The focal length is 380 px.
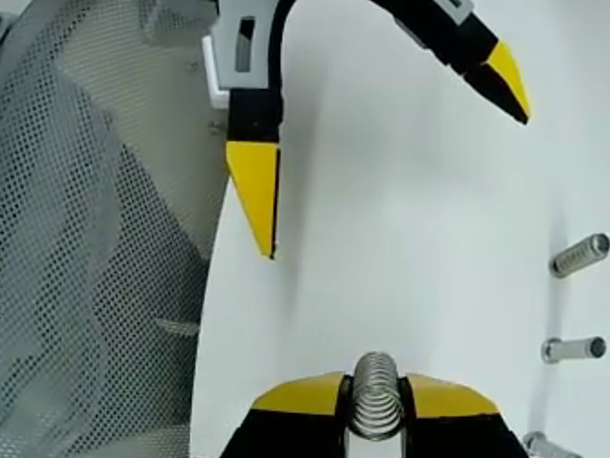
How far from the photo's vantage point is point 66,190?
0.716 feet

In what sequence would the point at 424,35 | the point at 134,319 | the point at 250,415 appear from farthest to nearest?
the point at 134,319
the point at 424,35
the point at 250,415

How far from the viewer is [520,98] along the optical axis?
178 millimetres

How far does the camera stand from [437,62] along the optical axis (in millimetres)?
283

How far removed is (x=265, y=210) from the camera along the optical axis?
0.510 feet

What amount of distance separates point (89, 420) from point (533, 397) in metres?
0.287

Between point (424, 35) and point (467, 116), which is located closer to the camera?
point (424, 35)

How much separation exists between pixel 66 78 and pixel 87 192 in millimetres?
81

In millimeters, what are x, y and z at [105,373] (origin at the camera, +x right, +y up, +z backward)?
(-140, -99, -226)

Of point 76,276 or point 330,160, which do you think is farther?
point 330,160

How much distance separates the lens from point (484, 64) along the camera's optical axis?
171 mm

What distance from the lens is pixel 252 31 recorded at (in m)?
0.149

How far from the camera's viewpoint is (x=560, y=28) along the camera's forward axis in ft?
0.905

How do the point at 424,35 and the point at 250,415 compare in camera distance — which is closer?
the point at 250,415

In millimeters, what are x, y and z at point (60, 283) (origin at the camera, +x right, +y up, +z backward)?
(-159, -36, -210)

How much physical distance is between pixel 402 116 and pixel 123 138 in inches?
8.23

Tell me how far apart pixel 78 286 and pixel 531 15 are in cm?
44.8

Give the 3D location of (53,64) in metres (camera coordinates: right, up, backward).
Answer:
(-0.176, 0.105, -0.202)

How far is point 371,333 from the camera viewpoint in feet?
0.743

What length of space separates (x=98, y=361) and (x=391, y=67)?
0.312 metres

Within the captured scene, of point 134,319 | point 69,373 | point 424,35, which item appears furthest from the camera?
point 134,319

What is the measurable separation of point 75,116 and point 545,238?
0.333m

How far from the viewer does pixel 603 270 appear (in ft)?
0.673
